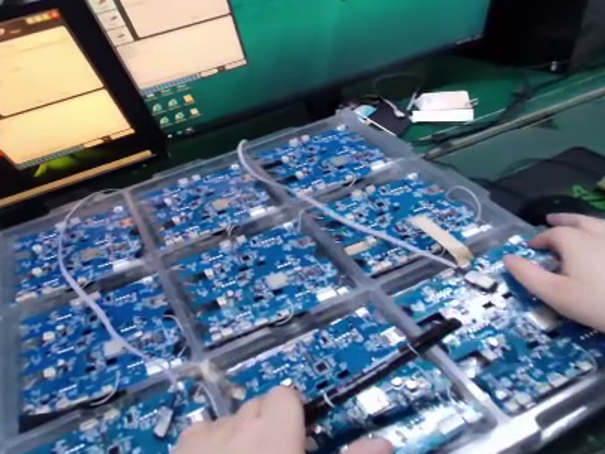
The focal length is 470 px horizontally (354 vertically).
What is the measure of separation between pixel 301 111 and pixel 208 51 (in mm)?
240

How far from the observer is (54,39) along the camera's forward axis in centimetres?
41.7

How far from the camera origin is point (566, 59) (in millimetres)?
766

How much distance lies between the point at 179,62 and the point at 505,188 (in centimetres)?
44.4

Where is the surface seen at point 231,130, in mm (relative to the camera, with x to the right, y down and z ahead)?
(-107, -193, 688)

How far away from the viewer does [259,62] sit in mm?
555

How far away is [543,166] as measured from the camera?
2.076ft

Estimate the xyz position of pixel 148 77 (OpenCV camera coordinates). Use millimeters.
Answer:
(-178, -228, 507)

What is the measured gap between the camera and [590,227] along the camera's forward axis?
0.357 meters

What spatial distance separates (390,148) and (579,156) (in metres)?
0.284

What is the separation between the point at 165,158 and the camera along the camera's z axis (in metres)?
0.631

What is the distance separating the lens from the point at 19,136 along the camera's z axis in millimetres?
504

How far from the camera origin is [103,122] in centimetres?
53.4

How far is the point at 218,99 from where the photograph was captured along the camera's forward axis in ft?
1.907

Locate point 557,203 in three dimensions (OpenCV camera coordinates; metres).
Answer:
(0.287, -0.039, 0.559)
